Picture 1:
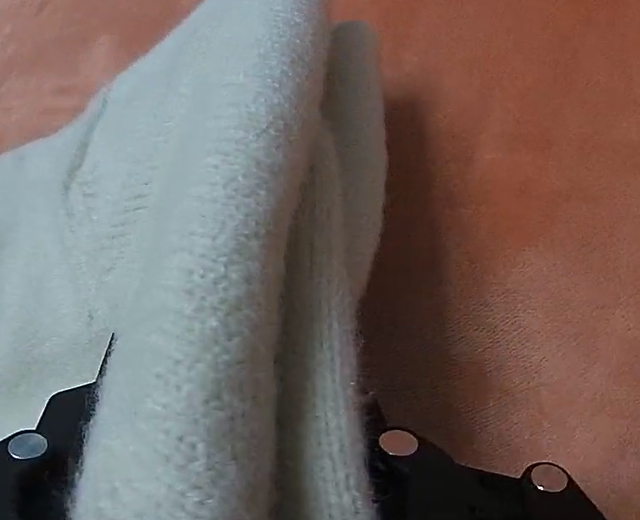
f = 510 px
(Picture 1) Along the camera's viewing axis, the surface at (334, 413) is 0.087 m out.
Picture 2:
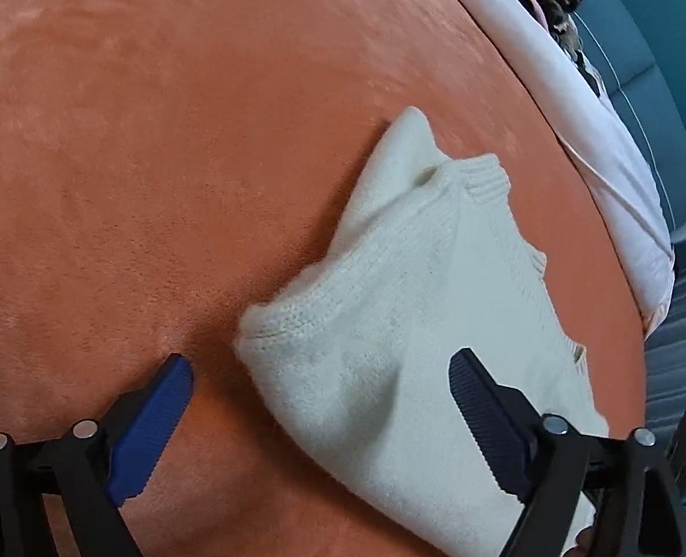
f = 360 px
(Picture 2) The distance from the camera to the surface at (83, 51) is 0.105 m.
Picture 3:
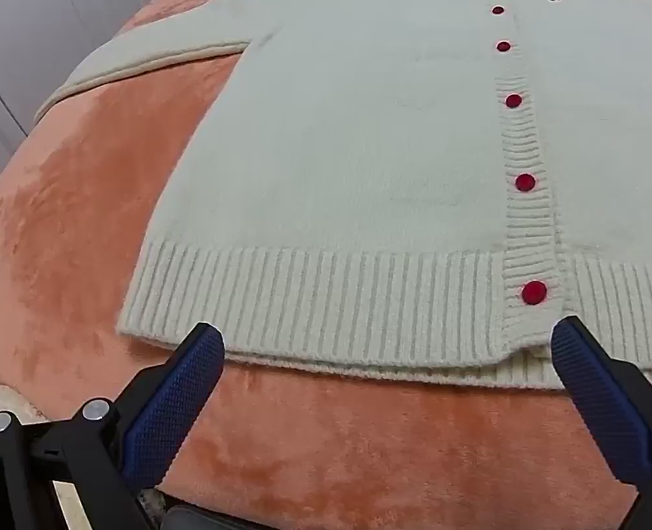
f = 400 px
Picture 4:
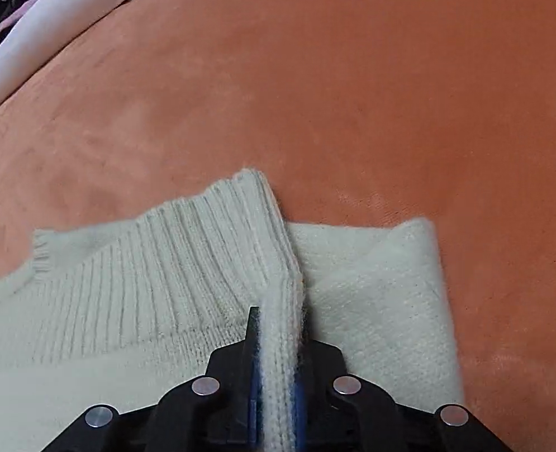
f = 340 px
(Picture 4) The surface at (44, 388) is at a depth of 0.138 m.
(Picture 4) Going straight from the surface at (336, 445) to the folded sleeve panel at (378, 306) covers 0.056 m.
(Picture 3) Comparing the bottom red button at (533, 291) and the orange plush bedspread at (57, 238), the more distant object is the orange plush bedspread.
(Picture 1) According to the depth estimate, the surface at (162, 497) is 0.067 m from the camera.
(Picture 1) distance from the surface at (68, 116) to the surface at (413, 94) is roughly 0.243 m
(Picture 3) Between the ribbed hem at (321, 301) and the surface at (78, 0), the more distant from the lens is the surface at (78, 0).
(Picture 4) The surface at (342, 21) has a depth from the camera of 0.219 m.
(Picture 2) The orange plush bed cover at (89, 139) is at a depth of 0.104 m.
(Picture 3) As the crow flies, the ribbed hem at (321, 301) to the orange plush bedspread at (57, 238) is 0.241 m.
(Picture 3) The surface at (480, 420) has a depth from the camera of 0.170 m.
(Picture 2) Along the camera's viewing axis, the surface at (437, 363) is 0.177 m out.
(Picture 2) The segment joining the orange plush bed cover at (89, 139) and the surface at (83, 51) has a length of 0.055 m.
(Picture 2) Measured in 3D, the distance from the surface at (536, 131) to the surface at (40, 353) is 0.771 m.
